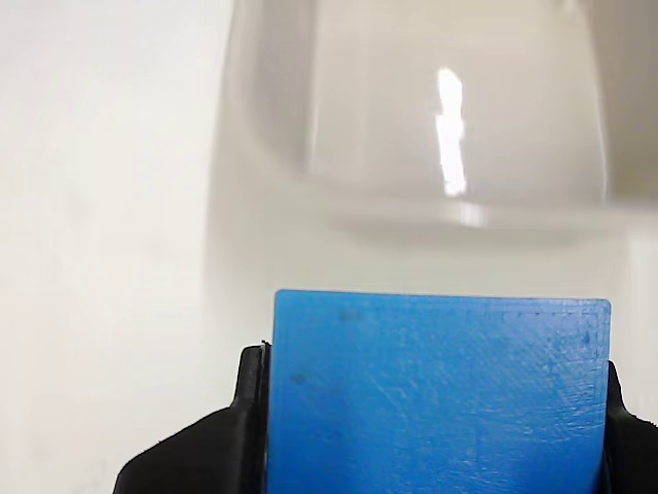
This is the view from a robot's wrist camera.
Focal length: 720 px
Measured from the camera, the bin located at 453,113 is 13.4 inches away.
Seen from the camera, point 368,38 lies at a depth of 13.8 inches.
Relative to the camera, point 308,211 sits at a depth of 12.8 inches.
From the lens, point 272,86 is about 13.5 inches away.
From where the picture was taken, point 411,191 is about 12.9 inches away.
